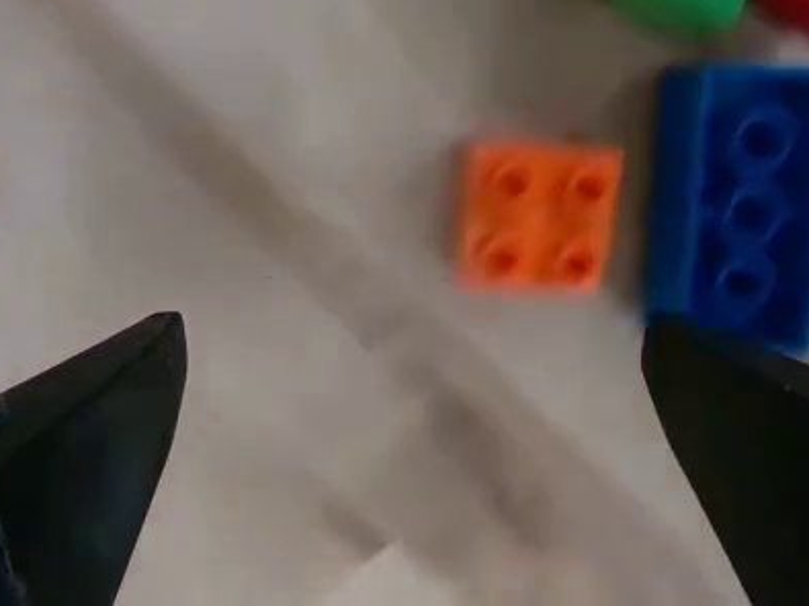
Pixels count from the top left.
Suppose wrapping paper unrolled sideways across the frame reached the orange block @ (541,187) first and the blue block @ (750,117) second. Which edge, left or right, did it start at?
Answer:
left
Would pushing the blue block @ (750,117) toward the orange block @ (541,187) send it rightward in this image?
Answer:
no
